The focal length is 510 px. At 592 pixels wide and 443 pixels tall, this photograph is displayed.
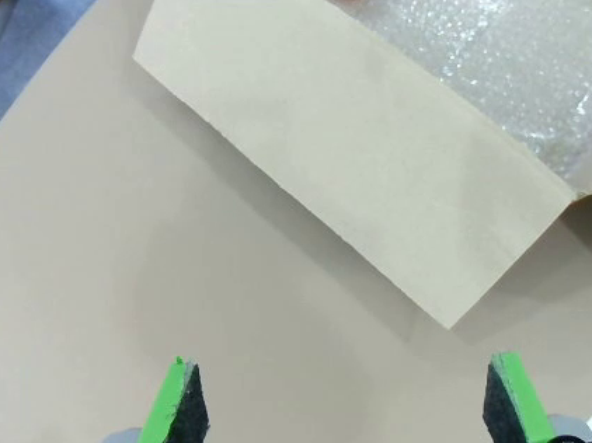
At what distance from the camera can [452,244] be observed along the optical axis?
322 millimetres

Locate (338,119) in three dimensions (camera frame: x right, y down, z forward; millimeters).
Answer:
(28, -68, 336)

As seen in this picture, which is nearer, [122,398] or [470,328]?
[470,328]

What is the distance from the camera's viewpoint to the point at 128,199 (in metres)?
0.431

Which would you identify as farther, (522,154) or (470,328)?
(470,328)

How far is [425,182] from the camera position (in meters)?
0.319

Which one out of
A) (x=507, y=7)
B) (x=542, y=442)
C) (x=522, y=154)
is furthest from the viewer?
(x=507, y=7)

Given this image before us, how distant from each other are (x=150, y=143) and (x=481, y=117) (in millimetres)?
281

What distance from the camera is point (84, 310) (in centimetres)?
42.5

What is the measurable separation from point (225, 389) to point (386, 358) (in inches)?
5.20

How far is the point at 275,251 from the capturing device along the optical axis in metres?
0.403

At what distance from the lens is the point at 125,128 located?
0.441m

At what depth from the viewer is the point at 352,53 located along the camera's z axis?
0.316 m

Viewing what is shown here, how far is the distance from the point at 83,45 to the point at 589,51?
18.80 inches

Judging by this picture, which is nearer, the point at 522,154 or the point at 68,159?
the point at 522,154

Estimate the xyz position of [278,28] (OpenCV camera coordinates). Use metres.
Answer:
(-0.013, -0.134, 0.337)

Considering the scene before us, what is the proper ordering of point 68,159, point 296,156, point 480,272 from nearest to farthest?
point 480,272 < point 296,156 < point 68,159

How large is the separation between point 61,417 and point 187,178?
0.252 m

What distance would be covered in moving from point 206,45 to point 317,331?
237mm

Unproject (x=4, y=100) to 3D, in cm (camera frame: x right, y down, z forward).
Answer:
(-104.3, -43.3, 157.9)

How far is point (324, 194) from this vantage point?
0.359 meters

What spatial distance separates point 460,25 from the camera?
15.46 inches

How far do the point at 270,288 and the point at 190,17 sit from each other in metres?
0.224
